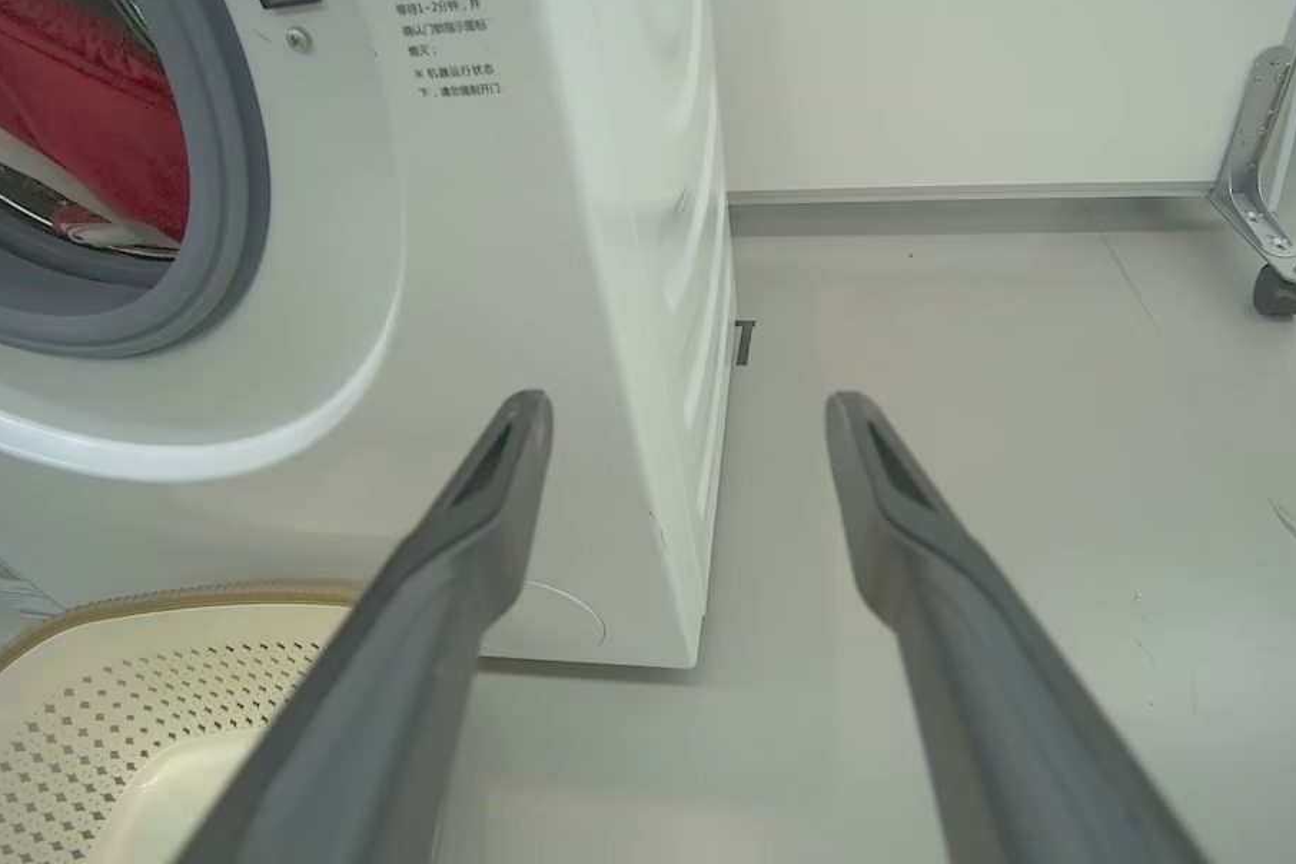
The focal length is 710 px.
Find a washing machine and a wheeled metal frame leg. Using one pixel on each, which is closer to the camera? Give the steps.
Washing machine: at (142, 411), depth ≈ 39.5 cm
Wheeled metal frame leg: at (1293, 275), depth ≈ 68.5 cm
Comparison: 39.5 < 68.5
Closer: washing machine
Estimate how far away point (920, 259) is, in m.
0.89
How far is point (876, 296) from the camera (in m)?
0.84
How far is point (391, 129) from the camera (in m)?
0.25
